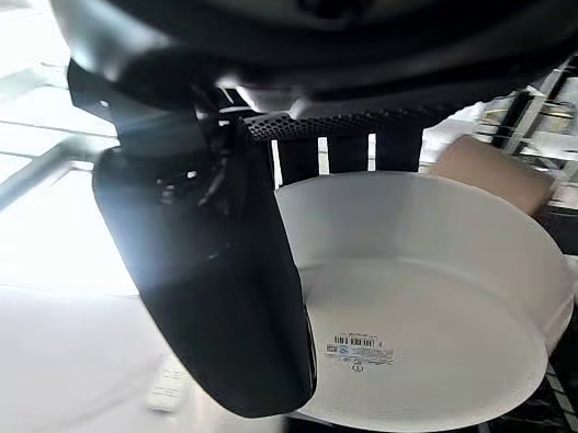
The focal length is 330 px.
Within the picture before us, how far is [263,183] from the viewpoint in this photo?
0.213ft

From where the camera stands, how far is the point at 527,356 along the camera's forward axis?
0.112 m

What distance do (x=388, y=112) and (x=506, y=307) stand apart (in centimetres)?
7.1

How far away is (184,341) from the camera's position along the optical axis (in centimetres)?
6.8

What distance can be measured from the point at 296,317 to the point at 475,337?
76 mm

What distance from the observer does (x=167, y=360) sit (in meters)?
0.823

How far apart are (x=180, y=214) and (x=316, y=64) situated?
32 millimetres

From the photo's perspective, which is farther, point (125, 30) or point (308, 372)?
point (308, 372)

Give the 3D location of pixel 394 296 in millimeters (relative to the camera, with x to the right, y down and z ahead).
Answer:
(34, 26, 105)

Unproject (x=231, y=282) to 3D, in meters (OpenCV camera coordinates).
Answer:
(-0.011, 0.012, 0.061)

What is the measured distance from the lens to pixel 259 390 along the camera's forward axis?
78mm

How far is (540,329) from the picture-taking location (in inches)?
4.03

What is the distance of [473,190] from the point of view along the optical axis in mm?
102

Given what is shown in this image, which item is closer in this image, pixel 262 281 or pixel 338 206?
pixel 262 281

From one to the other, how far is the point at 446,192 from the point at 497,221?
19 millimetres

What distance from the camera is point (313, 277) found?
0.106 metres

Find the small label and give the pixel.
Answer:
(360, 349)

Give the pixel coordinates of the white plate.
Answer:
[440, 314]
